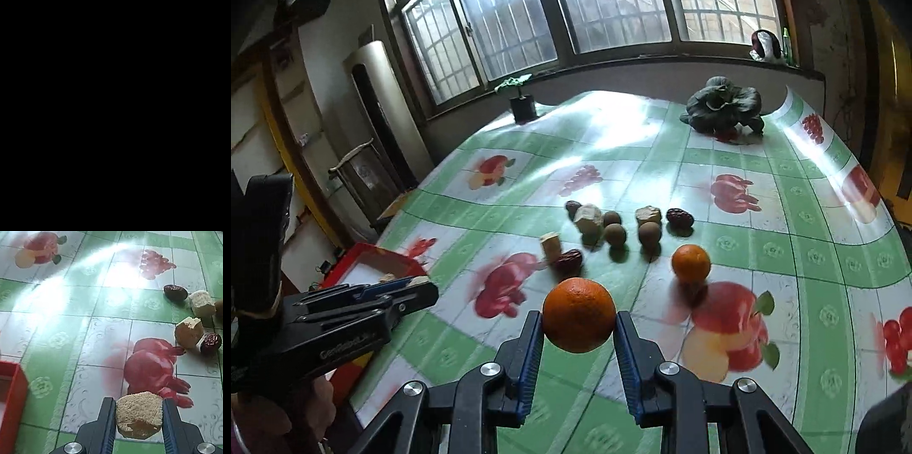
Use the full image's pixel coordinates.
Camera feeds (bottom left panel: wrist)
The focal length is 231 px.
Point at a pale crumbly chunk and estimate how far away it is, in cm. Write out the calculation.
Position in the image: (139, 415)
Opposite edges: (139, 393), (139, 439)
Size in the image = 439 - 393 = 46 px
True size ~ 2.4 cm
Depth = focal length * true size / size in the image = 231 * 2.4 / 46 = 12.1 cm
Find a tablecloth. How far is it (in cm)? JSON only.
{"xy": [65, 316], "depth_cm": 26.0}
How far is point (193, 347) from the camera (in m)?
0.240
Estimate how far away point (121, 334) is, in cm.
24.6
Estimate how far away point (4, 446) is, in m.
0.142
